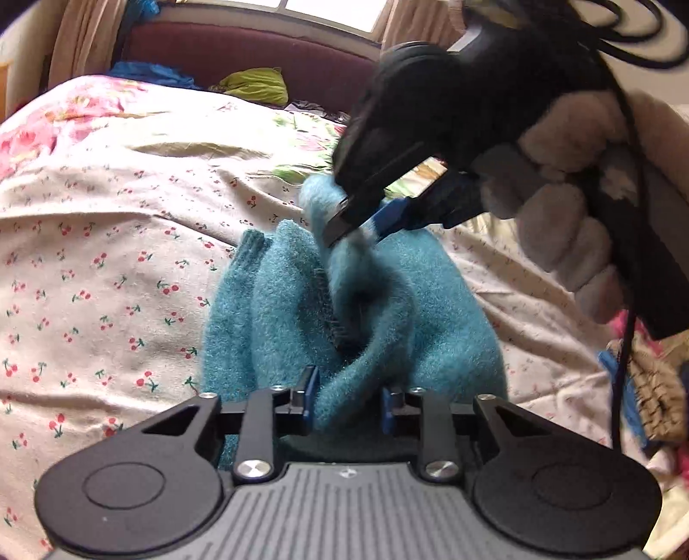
Looking through the camera, the maroon headboard at (259,52) is about 1380 mm away.
The grey fleece glove at (556,216) lies at roughly 92 mm from the camera.
The straight-line distance between the maroon headboard at (259,52) and the cherry-print sheet at (108,267) is 1834 mm.
